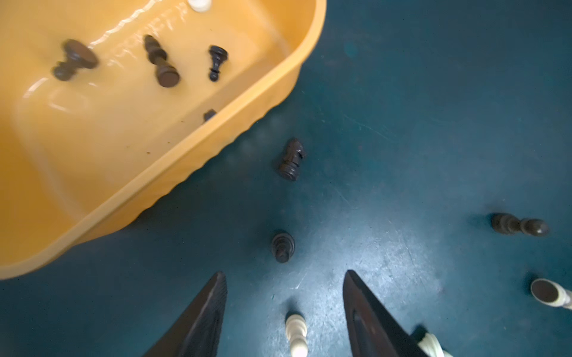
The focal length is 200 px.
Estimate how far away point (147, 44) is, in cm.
16.1
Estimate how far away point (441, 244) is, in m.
0.15
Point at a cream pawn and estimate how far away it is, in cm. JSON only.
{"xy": [297, 336], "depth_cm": 13.3}
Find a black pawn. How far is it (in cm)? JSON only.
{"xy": [282, 247], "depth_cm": 14.6}
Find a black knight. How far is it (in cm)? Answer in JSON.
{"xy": [291, 159], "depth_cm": 15.2}
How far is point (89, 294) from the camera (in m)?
0.15
